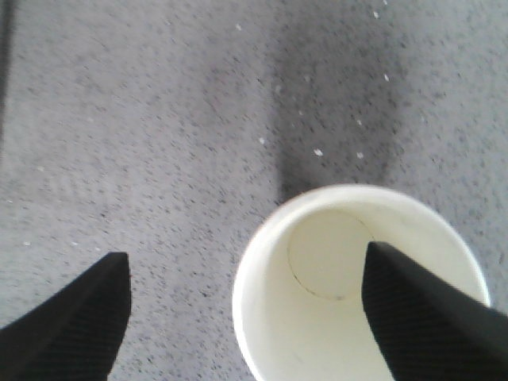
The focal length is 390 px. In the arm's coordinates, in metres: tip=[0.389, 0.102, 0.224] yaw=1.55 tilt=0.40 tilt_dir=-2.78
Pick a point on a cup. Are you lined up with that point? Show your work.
Cup: pixel (304, 246)
Spot straight below the gripper: (254, 256)
Error right in the image ≈ 0.019 m
Error up in the image ≈ -0.020 m, ignoring height (the point only appears above the landing spot because of the viewpoint)
Image right, in the arm's axes = (cos(yaw), sin(yaw)) = (cos(1.55), sin(1.55)) = (0.021, 1.000)
Image up, in the arm's axes = (-sin(yaw), cos(yaw)) = (-1.000, 0.021)
Move = error right * image right + error up * image up = 0.019 * (0.021, 1.000) + (-0.020) * (-1.000, 0.021) = (0.020, 0.019) m
Goal = tip + move = (0.389, 0.102) + (0.020, 0.019) = (0.409, 0.121) m
Distance to move = sqrt(0.020^2 + 0.019^2) = 0.028 m
Lined up (within 0.02 m)? 0.028 >= 0.02, so no
